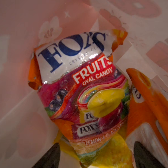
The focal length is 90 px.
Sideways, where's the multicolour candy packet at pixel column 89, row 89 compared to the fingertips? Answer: 0.6 cm to the left
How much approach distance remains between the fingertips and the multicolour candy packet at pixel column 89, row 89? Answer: 1.6 cm
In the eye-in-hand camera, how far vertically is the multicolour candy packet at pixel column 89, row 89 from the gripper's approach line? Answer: 5.1 cm up
